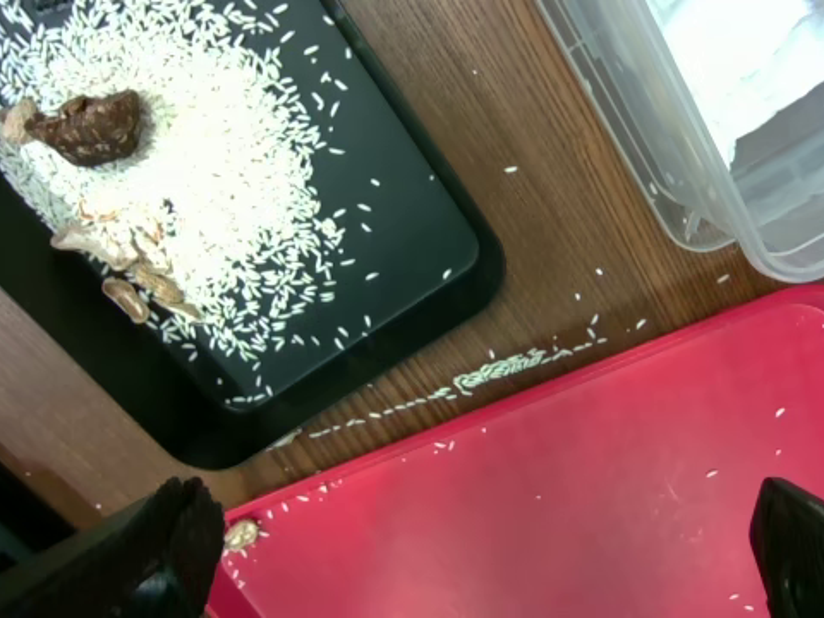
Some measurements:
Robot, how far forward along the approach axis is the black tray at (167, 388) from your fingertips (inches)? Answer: 6.4
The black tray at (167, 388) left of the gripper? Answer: Yes.
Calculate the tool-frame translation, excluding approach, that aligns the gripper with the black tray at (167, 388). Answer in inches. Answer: left 6.3; down 3.4
